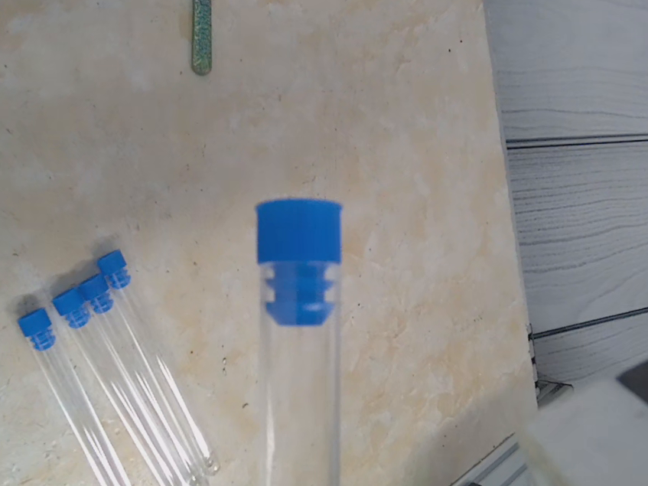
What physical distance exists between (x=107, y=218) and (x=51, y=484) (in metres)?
0.151

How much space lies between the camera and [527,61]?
2.048 ft

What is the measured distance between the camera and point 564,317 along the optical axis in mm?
682

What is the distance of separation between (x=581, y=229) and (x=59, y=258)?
23.04 inches

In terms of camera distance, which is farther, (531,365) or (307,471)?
(531,365)

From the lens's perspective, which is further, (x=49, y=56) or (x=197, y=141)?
(x=197, y=141)

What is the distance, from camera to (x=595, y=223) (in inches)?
25.23

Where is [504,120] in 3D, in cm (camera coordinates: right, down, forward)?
(21.7, -13.7, 66.0)

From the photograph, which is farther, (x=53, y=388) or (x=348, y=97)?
(x=348, y=97)

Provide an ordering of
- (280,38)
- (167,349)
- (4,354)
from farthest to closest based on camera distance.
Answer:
(280,38)
(167,349)
(4,354)

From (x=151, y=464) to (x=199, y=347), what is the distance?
0.077 meters

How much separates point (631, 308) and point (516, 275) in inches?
5.96

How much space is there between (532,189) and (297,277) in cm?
63.2

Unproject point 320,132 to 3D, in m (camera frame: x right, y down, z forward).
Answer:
(-0.004, -0.083, 0.432)

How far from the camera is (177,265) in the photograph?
1.119 ft

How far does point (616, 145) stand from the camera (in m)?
0.609

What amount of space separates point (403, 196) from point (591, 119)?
267 millimetres

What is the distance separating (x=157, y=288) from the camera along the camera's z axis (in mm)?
331

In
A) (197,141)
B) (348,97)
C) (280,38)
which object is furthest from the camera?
(348,97)

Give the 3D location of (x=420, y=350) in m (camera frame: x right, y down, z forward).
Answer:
(0.091, 0.099, 0.503)

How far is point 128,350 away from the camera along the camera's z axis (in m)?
0.316

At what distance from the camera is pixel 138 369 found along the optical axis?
31.9 centimetres

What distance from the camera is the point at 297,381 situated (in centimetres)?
8.0
